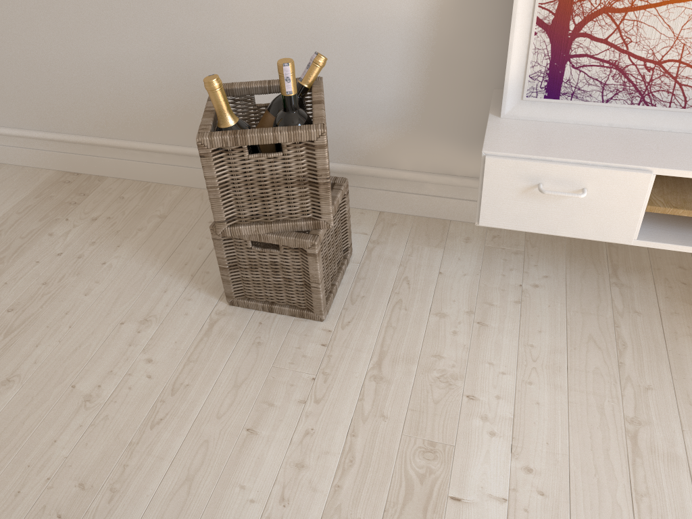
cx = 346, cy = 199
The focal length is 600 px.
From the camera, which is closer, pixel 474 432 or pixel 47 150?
pixel 474 432

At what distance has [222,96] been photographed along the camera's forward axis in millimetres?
1262

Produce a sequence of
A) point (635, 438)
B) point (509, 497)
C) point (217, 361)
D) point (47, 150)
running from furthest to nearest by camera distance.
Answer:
point (47, 150) → point (217, 361) → point (635, 438) → point (509, 497)

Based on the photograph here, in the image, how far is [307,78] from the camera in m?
1.41

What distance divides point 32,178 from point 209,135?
1.26 metres

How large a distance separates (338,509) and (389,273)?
669 millimetres

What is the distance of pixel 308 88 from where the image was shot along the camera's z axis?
1426mm

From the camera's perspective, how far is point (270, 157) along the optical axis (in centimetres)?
130

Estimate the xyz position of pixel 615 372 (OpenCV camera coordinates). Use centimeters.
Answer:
(62, 39, 136)

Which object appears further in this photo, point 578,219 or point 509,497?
point 578,219

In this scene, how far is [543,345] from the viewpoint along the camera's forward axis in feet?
4.70

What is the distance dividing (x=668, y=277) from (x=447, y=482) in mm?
864

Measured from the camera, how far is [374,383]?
137 centimetres

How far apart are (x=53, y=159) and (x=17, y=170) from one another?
0.17 meters

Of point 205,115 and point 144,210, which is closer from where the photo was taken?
point 205,115

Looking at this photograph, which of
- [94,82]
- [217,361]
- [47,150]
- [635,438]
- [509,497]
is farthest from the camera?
[47,150]

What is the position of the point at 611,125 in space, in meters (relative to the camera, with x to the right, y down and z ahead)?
(0.62, -0.17, 1.38)

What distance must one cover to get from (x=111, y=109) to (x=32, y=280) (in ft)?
2.00

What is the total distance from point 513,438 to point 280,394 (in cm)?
52

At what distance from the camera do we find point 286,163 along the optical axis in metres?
1.31

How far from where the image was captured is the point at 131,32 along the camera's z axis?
179cm

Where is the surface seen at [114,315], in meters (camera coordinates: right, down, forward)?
(-0.62, 0.31, 1.59)

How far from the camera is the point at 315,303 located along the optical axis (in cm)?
149
